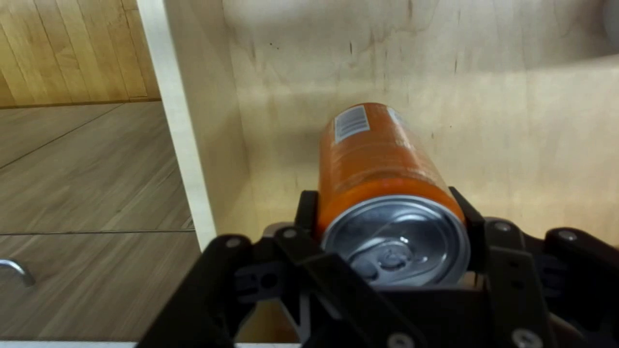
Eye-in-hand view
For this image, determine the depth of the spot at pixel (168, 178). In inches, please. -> 19.7in
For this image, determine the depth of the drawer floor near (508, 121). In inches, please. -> 10.3in
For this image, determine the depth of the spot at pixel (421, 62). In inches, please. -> 9.7in
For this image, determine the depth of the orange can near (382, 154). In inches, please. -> 5.7in
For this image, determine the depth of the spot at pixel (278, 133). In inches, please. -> 11.0in
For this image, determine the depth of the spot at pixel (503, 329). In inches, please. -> 2.9in
